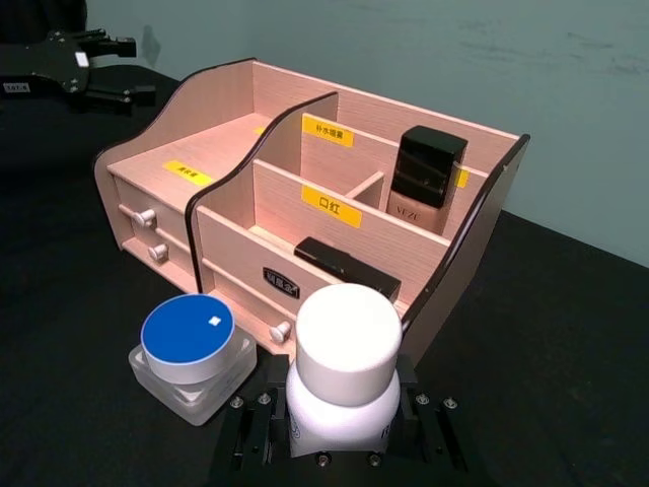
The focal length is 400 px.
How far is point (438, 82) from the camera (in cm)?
46.1
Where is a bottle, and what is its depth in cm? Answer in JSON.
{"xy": [429, 157], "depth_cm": 24.6}
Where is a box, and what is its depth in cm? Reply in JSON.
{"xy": [262, 157], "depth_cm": 30.7}
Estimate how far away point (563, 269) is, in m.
0.384
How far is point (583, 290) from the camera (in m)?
0.362
